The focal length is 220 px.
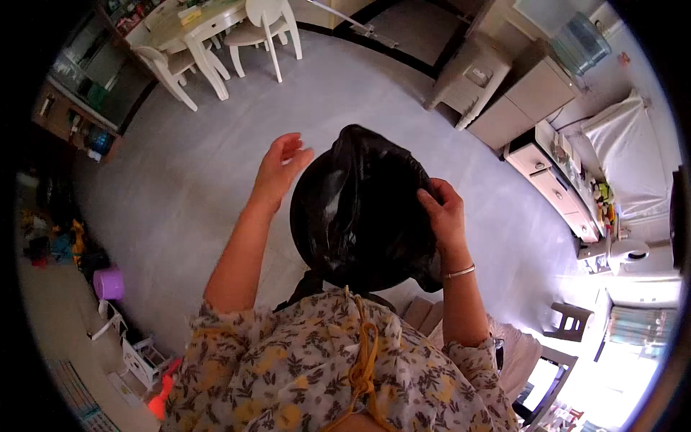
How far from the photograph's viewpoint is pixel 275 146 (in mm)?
316

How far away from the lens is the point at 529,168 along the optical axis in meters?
1.33

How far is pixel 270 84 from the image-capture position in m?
1.38

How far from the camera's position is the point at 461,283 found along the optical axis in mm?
313

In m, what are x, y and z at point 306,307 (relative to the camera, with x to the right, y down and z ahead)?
(-0.072, 0.135, 0.329)

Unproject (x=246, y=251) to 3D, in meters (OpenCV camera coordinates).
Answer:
(-0.148, 0.042, 0.284)

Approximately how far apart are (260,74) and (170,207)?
1.23m

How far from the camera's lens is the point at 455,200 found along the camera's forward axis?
1.092 ft

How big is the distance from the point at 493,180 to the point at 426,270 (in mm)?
1499

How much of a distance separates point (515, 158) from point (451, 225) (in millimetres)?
1620

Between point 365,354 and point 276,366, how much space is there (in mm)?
91

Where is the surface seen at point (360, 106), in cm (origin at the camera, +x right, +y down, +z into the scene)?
(6.9, -85.1, 147.0)

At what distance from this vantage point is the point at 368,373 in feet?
0.56

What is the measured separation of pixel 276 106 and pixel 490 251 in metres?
1.88

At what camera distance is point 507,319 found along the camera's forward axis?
139.3 centimetres

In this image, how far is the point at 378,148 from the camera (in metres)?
0.34

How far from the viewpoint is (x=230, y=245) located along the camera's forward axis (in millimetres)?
280
